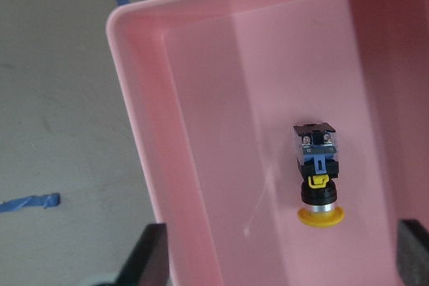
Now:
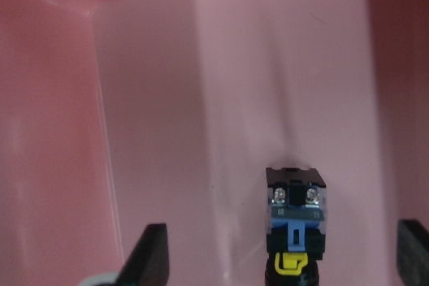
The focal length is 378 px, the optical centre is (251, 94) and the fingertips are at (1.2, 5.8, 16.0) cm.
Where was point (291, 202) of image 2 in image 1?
[314, 144]
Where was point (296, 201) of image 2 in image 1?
[318, 143]
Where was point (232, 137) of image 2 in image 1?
[268, 108]
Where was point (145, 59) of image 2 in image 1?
[202, 63]
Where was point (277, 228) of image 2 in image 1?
[307, 161]
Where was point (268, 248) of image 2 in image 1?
[303, 174]
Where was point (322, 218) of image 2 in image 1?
[335, 151]
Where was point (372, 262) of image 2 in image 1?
[370, 178]
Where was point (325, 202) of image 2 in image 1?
[336, 141]
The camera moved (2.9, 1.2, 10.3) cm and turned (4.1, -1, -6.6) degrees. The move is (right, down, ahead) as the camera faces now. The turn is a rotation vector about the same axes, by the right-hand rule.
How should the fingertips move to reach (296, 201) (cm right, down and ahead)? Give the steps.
Same point in image 1: (318, 143)
Lens distortion: small
With the camera's turn undone = (318, 143) rotated by (-4.1, 1, 6.6) degrees = (318, 179)
Disparity in x = 318 - 296 = 22 px
Pixels from centre = 318 - 251 = 67 px
Depth = (focal length * move right - pixels from centre * move ahead) / disparity = (378 * 2.9 - 67 * 10.3) / 22 = (1096.2 - 690.1) / 22 = 406.1 / 22 = 18.5 cm
Right of the camera = (x - centre x) * depth / focal length = (296 - 251) * 18.5 / 378 = 2.2 cm
Down from the camera = (y - centre y) * depth / focal length = (201 - 94) * 18.5 / 378 = 5.2 cm
Offset = (right, down, depth) - fingertips = (2.2, 5.2, 18.5) - (1.2, 5.8, 16.0) = (1.0, -0.6, 2.5) cm
Between the fingers? no
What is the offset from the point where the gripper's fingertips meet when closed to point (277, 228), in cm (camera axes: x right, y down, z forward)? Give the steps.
Same point in image 1: (307, 161)
Lens distortion: small
With the camera's turn undone = (307, 161) rotated by (-4.1, 1, 6.6) degrees = (305, 196)
Disparity in y = 196 - 228 = -32 px
Pixels from centre = 196 - 94 = 102 px
Depth = (focal length * move down - pixels from centre * move ahead) / disparity = (378 * 1.2 - 102 * 10.3) / (-32) = (453.6 - 1050.6) / (-32) = -597 / (-32) = 18.7 cm
Right of the camera = (x - centre x) * depth / focal length = (277 - 251) * 18.7 / 378 = 1.3 cm
Down from the camera = (y - centre y) * depth / focal length = (228 - 94) * 18.7 / 378 = 6.6 cm
Offset = (right, down, depth) - fingertips = (1.3, 6.6, 18.7) - (1.2, 5.8, 16.0) = (0.1, 0.8, 2.7) cm
Between the fingers? no
